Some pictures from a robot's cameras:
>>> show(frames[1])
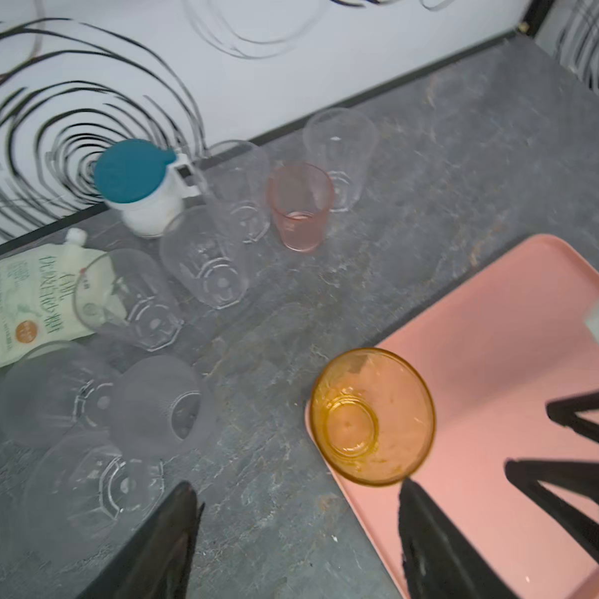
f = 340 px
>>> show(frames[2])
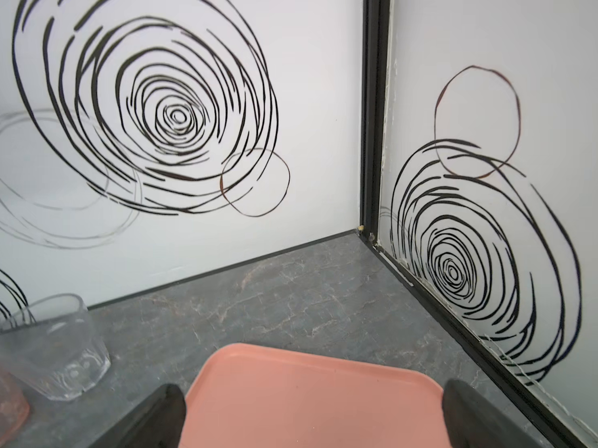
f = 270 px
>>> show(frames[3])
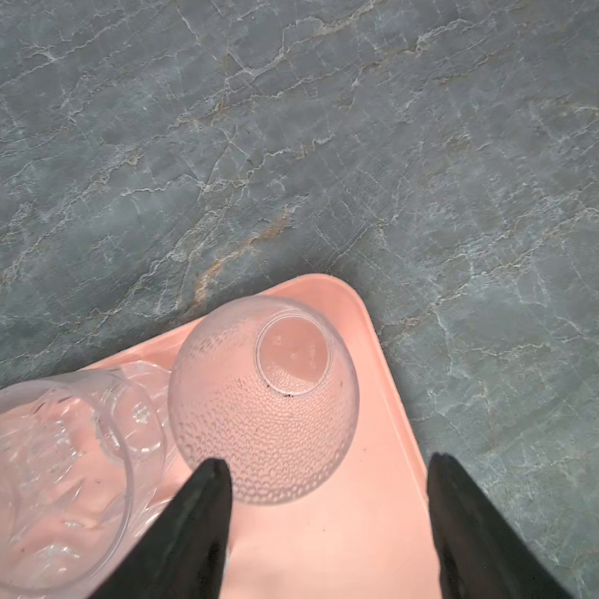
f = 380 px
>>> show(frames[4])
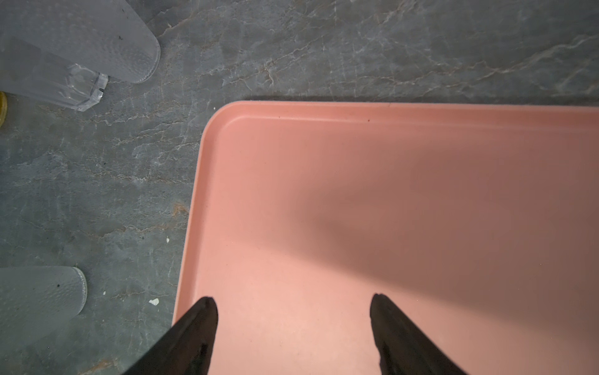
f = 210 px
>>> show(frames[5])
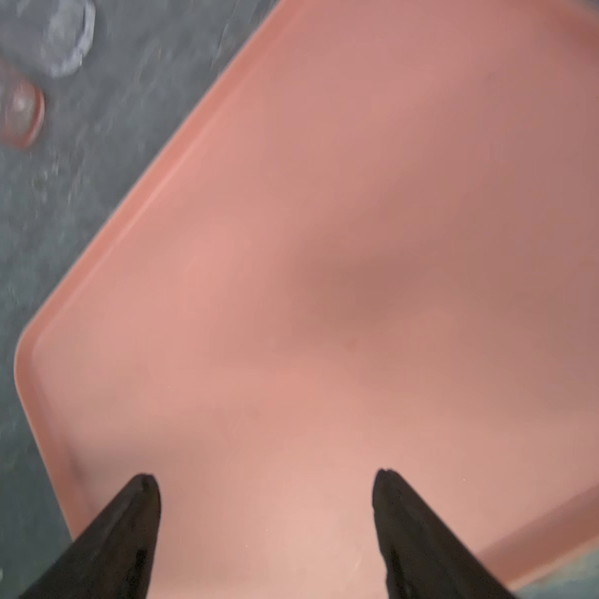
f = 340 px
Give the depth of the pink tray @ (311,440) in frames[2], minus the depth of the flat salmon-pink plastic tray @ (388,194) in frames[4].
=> 11.5 centimeters
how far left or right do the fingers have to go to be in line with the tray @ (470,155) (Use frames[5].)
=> 9.9 centimeters to the right
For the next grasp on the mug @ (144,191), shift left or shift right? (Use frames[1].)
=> Left
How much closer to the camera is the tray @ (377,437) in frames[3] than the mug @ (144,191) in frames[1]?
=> 13.5 centimeters
